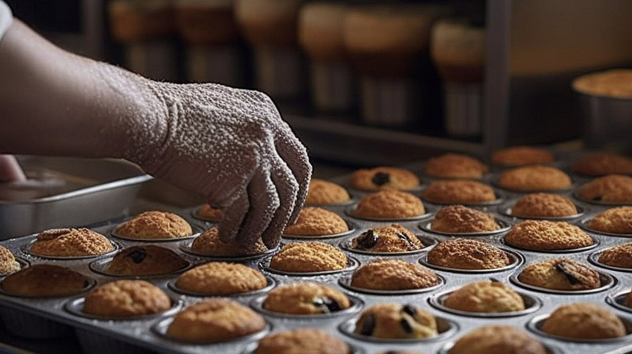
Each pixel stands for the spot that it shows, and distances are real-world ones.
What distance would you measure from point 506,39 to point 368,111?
497mm

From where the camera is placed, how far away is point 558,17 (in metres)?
2.86

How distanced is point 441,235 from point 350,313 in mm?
498

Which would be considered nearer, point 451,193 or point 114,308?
point 114,308

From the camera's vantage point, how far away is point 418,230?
2.29 metres

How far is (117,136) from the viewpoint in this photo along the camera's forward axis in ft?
5.95

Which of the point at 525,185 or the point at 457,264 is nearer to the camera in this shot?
the point at 457,264

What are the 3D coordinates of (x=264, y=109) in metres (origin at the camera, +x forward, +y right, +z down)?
(1.97, -0.07, -0.10)

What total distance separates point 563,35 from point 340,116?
0.60m

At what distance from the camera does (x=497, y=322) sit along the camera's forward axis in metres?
1.77

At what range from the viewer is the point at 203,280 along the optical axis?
74.2 inches

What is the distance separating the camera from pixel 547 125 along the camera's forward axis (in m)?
2.94

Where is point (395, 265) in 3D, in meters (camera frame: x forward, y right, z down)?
(1.94, 0.11, 0.12)

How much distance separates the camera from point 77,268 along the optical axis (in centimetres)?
201

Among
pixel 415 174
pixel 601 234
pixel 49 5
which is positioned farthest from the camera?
pixel 49 5

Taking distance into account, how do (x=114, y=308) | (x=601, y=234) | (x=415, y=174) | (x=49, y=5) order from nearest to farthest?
(x=114, y=308) < (x=601, y=234) < (x=415, y=174) < (x=49, y=5)

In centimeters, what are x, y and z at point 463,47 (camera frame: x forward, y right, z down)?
(288, 31, -27)

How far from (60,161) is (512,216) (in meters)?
0.96

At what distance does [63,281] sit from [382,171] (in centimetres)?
89

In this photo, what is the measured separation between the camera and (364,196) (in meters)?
2.52

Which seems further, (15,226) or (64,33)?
(64,33)

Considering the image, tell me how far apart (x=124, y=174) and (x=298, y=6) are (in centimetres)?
86

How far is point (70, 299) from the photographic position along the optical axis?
183cm
